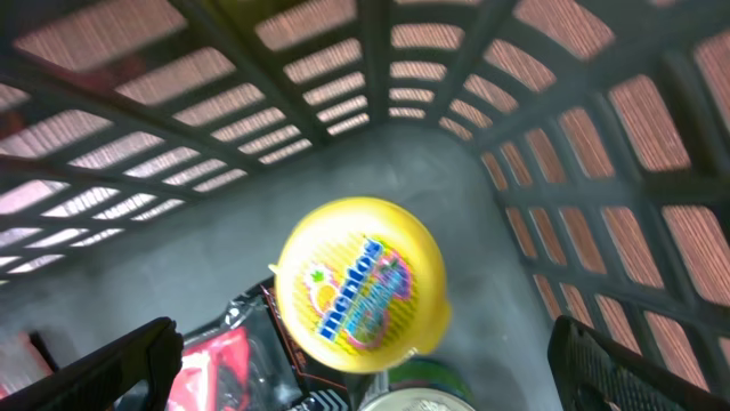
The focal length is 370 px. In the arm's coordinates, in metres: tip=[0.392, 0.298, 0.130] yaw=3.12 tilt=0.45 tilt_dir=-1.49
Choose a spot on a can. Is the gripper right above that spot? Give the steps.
Can: at (419, 386)
Spot straight below the gripper: (365, 315)
Gap right in the image ≈ 0.023 m
Gap up in the image ≈ -0.055 m
Image right, in the arm's axes = (cos(yaw), sin(yaw)) = (cos(3.12), sin(3.12)) = (-1.000, 0.022)
Image up, in the arm's axes = (-sin(yaw), cos(yaw)) = (-0.022, -1.000)
Move = gap right * image right + gap up * image up = 0.023 * (-1.000, 0.022) + (-0.055) * (-0.022, -1.000) = (-0.022, 0.056) m
New position = tip + move = (0.392, 0.298) + (-0.022, 0.056) = (0.370, 0.354) m
Length of the move = sqrt((-0.022)^2 + 0.056^2) = 0.060 m
Lined up (within 0.02 m)? 0.060 >= 0.02, so no
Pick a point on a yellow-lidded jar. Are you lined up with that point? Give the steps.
Yellow-lidded jar: at (361, 273)
Spot straight below the gripper: (365, 315)
Gap right in the image ≈ -0.001 m
Gap up in the image ≈ 0.013 m
Image right, in the arm's axes = (cos(yaw), sin(yaw)) = (cos(3.12), sin(3.12)) = (-1.000, 0.022)
Image up, in the arm's axes = (-sin(yaw), cos(yaw)) = (-0.022, -1.000)
Move = gap right * image right + gap up * image up = -0.001 * (-1.000, 0.022) + 0.013 * (-0.022, -1.000) = (0.001, -0.013) m
New position = tip + move = (0.392, 0.298) + (0.001, -0.013) = (0.393, 0.285) m
Length of the move = sqrt(0.001^2 + (-0.013)^2) = 0.013 m
Lined up (within 0.02 m)? 0.013 < 0.02, so yes
